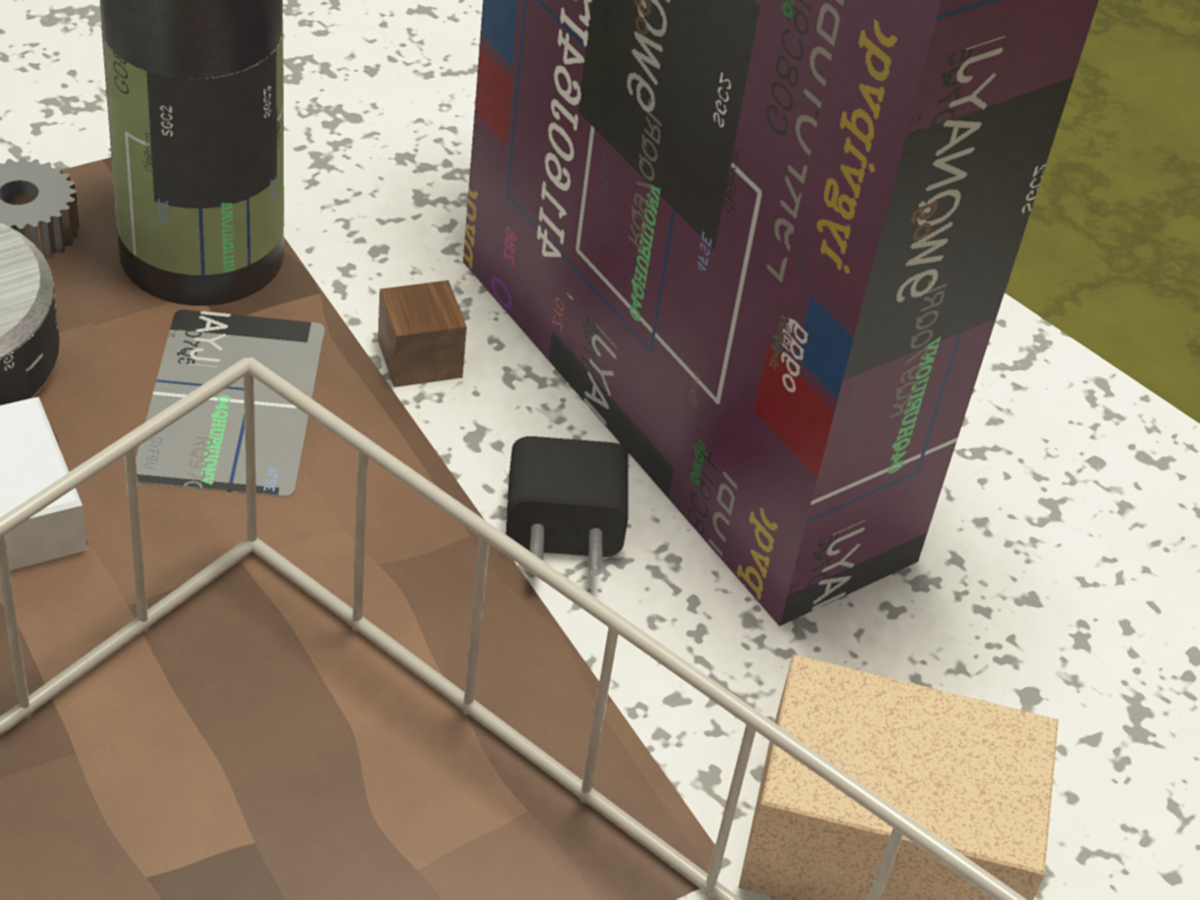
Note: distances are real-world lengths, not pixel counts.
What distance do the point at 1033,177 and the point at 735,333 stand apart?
105 millimetres

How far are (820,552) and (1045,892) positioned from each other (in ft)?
0.406

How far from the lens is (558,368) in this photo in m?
0.751

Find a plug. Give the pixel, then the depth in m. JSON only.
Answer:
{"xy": [568, 497], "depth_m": 0.674}

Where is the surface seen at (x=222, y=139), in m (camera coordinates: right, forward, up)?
(-0.127, 0.707, 0.105)

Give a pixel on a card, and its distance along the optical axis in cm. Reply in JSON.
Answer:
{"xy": [219, 422], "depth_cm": 71.7}

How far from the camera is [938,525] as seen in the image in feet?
2.361

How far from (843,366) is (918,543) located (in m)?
0.119

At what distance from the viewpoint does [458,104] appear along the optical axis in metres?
0.859

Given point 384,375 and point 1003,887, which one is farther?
point 384,375

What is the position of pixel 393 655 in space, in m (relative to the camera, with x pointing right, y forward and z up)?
(-0.064, 0.651, -0.064)

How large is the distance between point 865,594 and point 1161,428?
148mm

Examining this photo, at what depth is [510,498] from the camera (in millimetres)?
677

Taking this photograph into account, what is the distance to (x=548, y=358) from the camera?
755 mm

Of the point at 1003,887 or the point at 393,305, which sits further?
the point at 393,305

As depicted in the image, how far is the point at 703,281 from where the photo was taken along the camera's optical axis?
0.647 m

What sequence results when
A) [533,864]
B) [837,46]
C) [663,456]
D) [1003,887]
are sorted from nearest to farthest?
[1003,887] < [837,46] < [533,864] < [663,456]

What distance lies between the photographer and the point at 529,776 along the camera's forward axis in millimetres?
629

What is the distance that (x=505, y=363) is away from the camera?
75.4cm
